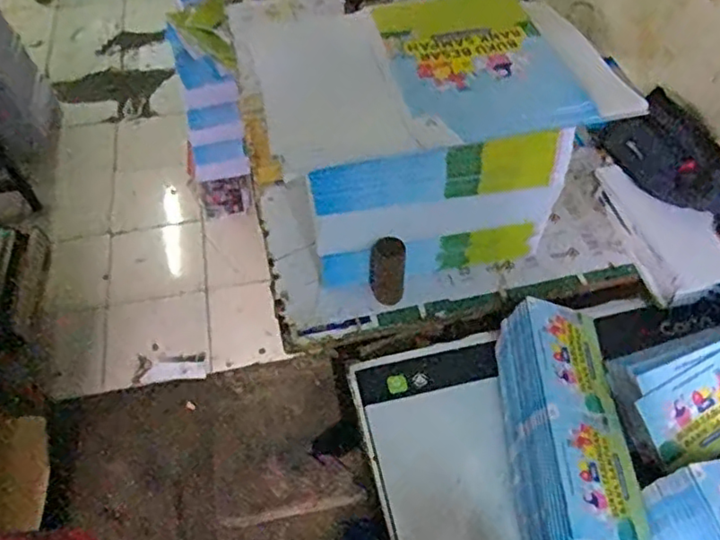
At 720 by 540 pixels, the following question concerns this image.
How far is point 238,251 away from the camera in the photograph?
2132 millimetres

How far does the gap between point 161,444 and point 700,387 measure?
1.458m

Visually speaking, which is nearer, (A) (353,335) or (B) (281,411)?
(A) (353,335)

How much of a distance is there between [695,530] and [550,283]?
0.398 m

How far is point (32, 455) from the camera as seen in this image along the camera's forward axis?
1.421 m

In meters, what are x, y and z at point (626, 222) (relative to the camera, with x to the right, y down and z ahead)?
(0.424, -0.076, 0.954)

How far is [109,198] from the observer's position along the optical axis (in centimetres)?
232.4

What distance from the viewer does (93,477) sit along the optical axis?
1.687 m

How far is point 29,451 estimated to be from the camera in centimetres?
142.2

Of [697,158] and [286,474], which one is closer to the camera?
[697,158]

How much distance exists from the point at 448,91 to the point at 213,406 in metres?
1.268

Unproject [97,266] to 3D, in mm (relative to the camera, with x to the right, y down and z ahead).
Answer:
(-862, -6, 2077)

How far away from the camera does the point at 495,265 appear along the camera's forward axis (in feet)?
3.015

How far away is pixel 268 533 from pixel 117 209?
137.3cm

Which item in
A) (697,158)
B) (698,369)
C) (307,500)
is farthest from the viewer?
(307,500)

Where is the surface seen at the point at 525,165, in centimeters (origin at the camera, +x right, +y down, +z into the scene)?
(20.9, -13.1, 76.6)

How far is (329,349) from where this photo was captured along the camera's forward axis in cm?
85.8

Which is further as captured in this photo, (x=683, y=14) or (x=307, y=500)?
(x=307, y=500)

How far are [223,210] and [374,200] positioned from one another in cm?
156.2

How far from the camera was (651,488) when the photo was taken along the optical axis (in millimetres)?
642

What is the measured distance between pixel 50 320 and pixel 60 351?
14.2 centimetres

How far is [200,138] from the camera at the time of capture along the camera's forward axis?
2260mm

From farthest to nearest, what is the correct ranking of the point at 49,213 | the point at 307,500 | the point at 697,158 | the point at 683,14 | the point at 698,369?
the point at 49,213, the point at 307,500, the point at 683,14, the point at 697,158, the point at 698,369
